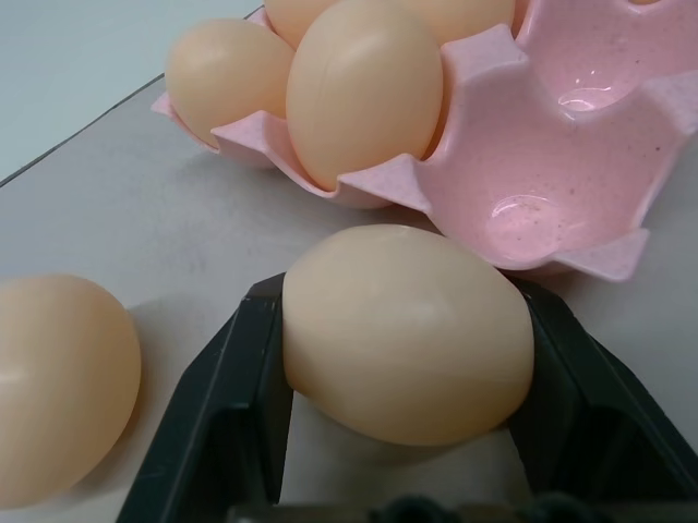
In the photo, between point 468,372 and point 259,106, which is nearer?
point 468,372

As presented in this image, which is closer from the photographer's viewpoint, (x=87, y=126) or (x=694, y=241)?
(x=694, y=241)

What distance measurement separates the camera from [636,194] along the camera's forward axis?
8.4 cm

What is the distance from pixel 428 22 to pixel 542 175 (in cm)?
4.6

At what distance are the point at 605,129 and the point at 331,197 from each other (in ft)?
0.20

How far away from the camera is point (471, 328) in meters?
0.07

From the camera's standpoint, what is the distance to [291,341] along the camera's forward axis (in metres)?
0.07

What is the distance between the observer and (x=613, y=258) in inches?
2.55

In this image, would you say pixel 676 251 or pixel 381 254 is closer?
pixel 381 254

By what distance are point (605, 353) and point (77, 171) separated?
0.19 meters

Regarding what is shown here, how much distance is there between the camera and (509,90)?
0.303ft

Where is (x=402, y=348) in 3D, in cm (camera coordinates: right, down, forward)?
(0.8, 1.3, 6.4)

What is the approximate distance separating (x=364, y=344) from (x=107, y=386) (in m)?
0.06

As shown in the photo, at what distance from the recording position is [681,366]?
0.256ft

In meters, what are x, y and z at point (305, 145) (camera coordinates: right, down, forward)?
(-0.010, -0.026, 0.095)

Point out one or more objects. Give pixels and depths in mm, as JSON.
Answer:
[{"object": "pale orange-tan loose egg", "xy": [409, 332], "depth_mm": 64}]

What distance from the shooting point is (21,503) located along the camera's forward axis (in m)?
0.08

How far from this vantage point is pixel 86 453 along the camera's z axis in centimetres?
8.4
